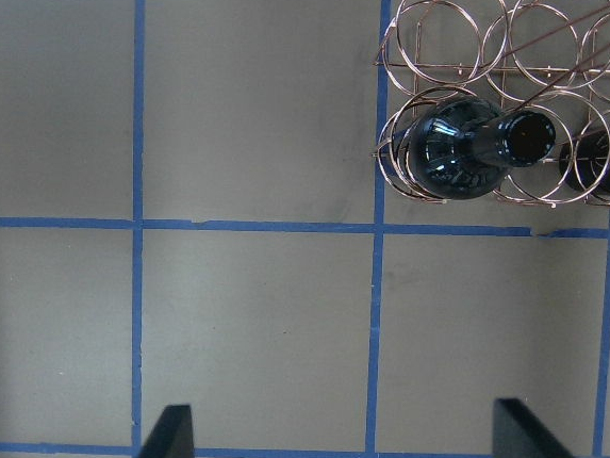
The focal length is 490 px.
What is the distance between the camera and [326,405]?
51.4cm

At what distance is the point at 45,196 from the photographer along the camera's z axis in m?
0.500

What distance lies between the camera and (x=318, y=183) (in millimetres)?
497

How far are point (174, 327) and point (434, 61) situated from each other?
0.377 metres

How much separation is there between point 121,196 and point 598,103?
0.489 m

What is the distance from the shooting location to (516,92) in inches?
19.29

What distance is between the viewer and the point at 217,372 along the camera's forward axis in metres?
0.512

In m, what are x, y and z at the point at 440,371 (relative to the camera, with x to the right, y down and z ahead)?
(0.140, 0.148, 0.510)

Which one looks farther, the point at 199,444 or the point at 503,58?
the point at 199,444

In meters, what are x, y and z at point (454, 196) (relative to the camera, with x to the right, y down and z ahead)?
(0.103, -0.023, 0.341)

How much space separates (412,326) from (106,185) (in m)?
0.343

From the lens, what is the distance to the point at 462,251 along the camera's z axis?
1.644ft

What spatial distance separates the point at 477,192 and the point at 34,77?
43.8cm

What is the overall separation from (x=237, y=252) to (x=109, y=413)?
0.218 metres

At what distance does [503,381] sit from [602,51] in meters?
0.346

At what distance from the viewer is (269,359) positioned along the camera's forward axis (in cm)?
51.1

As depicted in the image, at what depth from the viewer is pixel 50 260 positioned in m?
0.505

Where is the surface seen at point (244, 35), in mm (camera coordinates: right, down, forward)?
(-60, -191, 487)

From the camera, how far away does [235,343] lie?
1.672 ft
